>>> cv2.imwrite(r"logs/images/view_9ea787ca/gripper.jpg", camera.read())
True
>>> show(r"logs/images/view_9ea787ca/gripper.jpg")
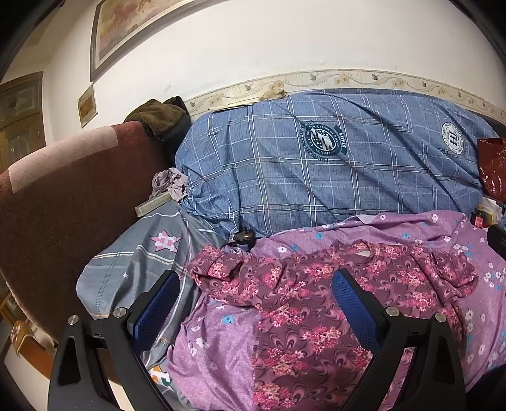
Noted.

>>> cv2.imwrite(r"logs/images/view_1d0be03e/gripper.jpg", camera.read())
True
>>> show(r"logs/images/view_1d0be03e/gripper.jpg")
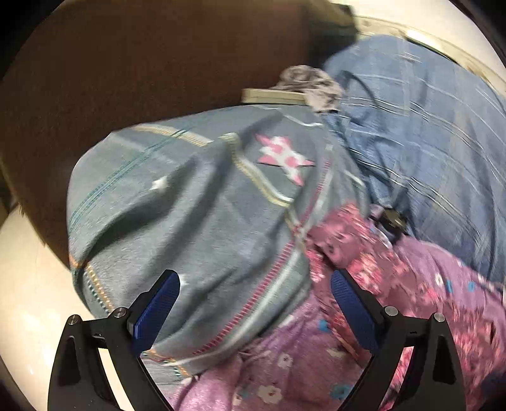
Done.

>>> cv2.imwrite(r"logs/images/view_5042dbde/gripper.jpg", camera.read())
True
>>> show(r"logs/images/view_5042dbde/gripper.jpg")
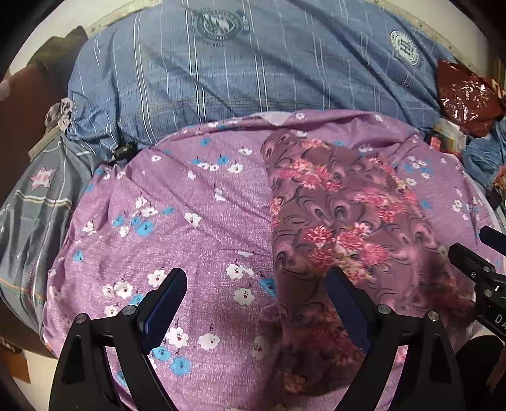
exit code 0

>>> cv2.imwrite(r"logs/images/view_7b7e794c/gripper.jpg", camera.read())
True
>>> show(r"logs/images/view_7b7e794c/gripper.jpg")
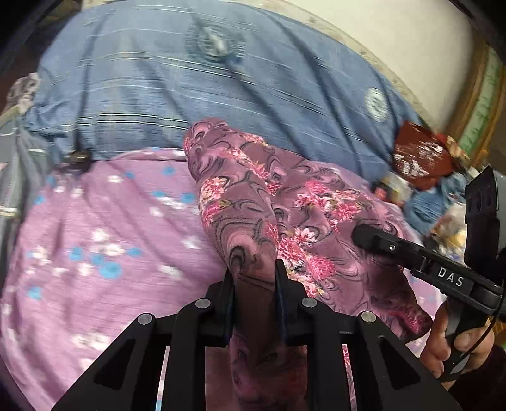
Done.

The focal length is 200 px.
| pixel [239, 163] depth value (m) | 0.173 |
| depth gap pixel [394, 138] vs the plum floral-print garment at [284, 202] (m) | 0.329 |
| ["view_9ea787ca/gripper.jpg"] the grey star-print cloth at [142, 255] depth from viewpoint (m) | 0.381 |
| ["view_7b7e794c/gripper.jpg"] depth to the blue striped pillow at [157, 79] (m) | 0.280 |
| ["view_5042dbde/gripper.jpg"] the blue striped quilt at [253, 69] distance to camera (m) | 0.339 |
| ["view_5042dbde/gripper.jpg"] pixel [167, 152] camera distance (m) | 0.357 |
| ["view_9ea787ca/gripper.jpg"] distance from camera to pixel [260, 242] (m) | 0.565 |
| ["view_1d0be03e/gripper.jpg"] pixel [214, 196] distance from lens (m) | 0.111 |
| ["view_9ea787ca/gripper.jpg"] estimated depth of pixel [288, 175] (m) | 0.570 |
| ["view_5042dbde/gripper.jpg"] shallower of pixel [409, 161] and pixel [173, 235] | pixel [173, 235] |
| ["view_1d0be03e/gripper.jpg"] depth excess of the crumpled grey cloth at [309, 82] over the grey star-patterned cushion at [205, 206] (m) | 0.168 |
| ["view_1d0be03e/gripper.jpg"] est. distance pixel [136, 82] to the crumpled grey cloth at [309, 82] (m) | 0.286 |
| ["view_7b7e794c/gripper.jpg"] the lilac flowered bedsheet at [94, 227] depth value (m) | 0.206 |
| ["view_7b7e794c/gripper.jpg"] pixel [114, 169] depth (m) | 0.303 |
